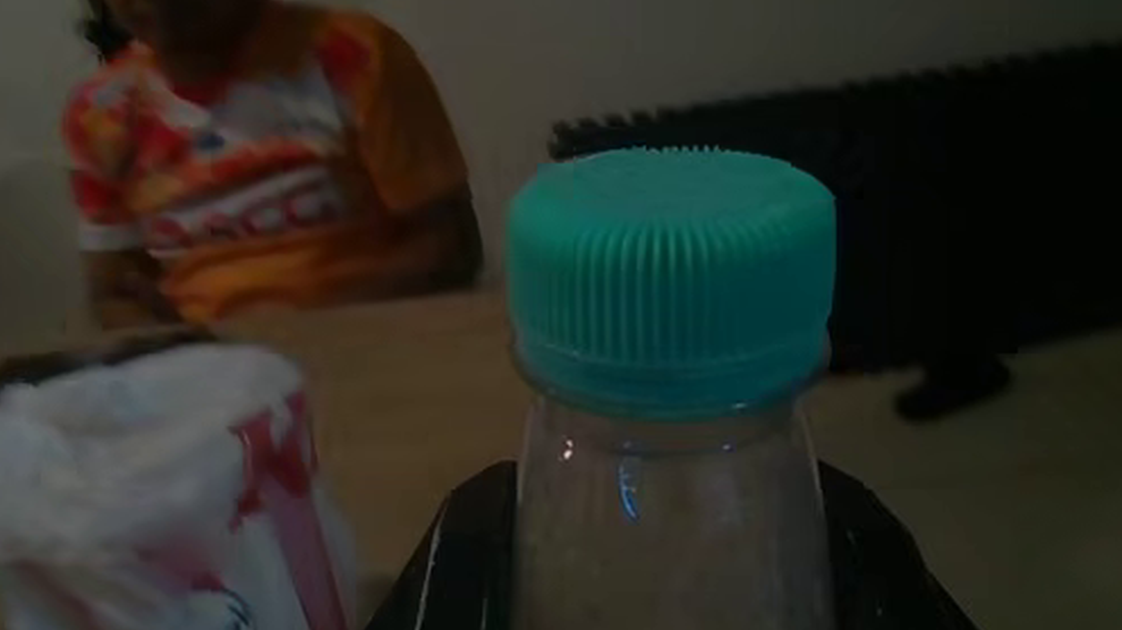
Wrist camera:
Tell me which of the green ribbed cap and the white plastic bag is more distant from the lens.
the white plastic bag

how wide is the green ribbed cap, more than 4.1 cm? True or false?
false

